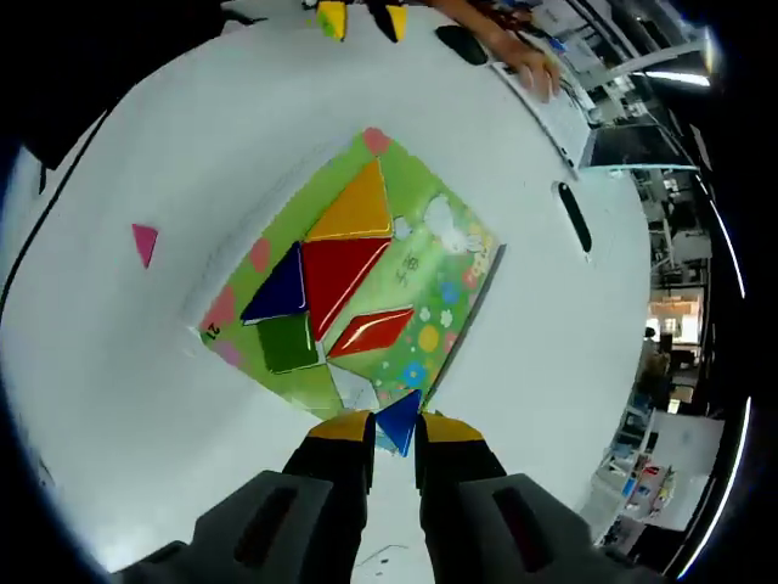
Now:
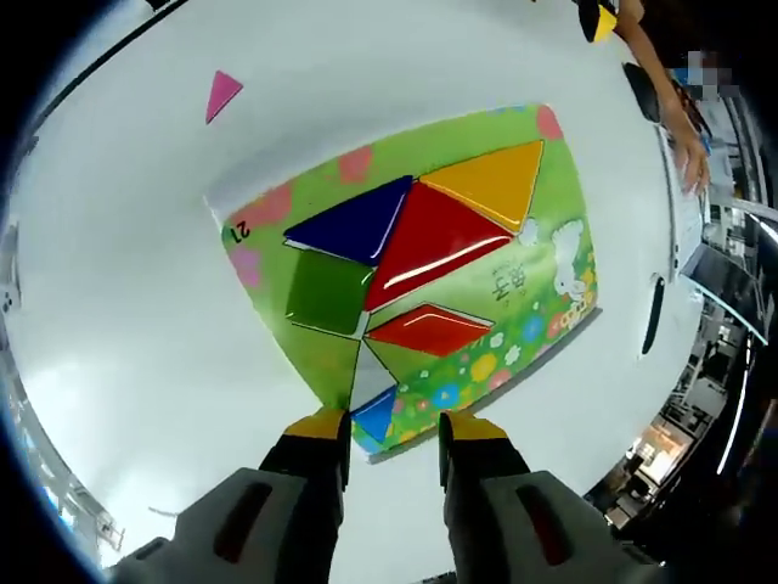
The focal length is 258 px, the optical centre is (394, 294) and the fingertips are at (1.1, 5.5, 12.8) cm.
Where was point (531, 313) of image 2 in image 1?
[440, 281]
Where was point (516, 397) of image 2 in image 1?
[474, 346]
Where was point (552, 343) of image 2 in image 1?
[478, 292]
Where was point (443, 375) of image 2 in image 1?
[400, 359]
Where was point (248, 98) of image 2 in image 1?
[168, 235]
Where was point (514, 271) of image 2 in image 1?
[406, 261]
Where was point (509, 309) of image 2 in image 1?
[419, 288]
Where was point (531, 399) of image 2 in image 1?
[494, 343]
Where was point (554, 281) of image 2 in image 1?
[445, 248]
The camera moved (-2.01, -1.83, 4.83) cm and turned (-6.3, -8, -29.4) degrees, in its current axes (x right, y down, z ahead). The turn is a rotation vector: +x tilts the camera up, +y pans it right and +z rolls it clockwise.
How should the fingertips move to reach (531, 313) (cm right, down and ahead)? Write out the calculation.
In image 1: (440, 281)
Lens distortion: too large to triangulate
Depth ≈ 14.6 cm
Right of the camera ≈ 8.7 cm
Down from the camera ≈ 1.2 cm
Offset = (right, down, depth) - fingertips = (8.7, 1.2, 14.6) - (1.1, 5.5, 12.8) = (7.6, -4.3, 1.8) cm
Between the fingers? no
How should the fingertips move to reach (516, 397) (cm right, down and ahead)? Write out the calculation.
In image 1: (474, 346)
Lens distortion: too large to triangulate
Depth ≈ 19.4 cm
Right of the camera ≈ 10.7 cm
Down from the camera ≈ 9.0 cm
Offset = (right, down, depth) - fingertips = (10.7, 9.0, 19.4) - (1.1, 5.5, 12.8) = (9.6, 3.5, 6.6) cm
Between the fingers? no
